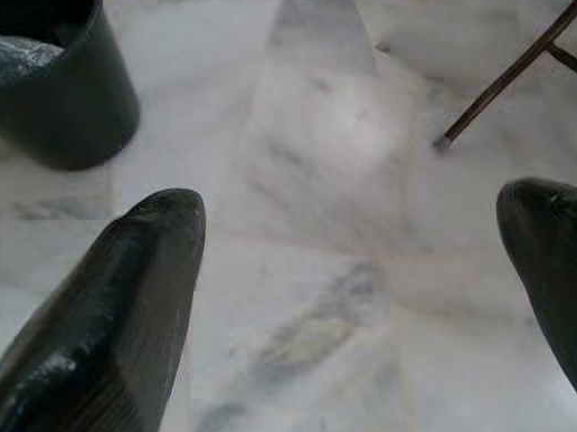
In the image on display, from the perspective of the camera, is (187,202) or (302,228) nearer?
(187,202)

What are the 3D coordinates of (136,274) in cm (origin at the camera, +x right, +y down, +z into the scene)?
(-2.1, 0.8, 6.3)

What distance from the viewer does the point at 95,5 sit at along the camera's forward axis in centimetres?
61.9

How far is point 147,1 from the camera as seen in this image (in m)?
0.980

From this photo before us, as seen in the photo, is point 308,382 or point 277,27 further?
point 277,27

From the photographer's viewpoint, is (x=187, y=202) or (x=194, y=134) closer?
(x=187, y=202)

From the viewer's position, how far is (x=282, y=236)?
79.3 cm

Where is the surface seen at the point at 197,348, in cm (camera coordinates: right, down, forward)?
(-14.3, 20.9, 72.4)

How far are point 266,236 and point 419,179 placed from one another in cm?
30.3

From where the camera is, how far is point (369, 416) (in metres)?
0.686

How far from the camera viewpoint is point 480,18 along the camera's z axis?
941 mm

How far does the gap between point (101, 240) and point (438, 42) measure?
3.253ft

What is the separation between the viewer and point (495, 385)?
699 mm

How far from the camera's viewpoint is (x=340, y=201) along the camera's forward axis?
2.679 ft

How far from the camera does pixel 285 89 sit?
0.896m

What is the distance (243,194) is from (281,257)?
13.7 cm

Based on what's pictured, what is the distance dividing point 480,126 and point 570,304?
0.872 meters

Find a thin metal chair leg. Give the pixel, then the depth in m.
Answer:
(536, 46), 0.732 m
